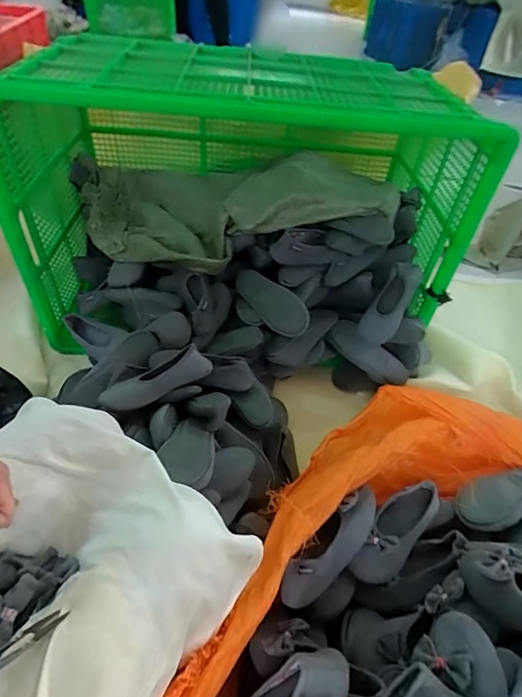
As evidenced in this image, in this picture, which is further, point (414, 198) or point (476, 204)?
point (414, 198)

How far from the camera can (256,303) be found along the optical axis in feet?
3.422

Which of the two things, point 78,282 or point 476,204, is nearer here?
point 476,204

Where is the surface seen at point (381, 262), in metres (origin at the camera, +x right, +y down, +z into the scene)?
(0.301, -0.215, 1.035)

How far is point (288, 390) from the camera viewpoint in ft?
3.714

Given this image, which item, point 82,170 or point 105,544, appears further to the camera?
point 82,170

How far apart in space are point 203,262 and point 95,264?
416 mm

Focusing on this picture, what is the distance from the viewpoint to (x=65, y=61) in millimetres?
1023

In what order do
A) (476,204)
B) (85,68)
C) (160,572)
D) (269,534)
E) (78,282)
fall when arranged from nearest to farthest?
(160,572) → (269,534) → (476,204) → (85,68) → (78,282)

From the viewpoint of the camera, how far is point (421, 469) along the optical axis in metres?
0.914

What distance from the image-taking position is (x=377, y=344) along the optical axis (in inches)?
40.50

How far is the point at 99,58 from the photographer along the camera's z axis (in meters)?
1.041

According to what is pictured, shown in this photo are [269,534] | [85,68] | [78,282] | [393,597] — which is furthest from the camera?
[78,282]

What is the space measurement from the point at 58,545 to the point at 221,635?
219 mm

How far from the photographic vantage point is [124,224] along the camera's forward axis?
3.991 ft

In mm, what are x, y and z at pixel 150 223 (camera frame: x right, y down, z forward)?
(-329, -372, 1237)

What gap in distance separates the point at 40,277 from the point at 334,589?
964 mm

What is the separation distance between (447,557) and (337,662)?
0.315 meters

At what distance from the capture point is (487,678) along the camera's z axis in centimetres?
46.2

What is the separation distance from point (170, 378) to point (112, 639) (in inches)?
20.66

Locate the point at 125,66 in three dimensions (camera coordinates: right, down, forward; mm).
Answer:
(-334, -694, 1022)

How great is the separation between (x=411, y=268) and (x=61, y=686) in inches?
39.13

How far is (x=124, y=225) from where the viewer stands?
1.209m
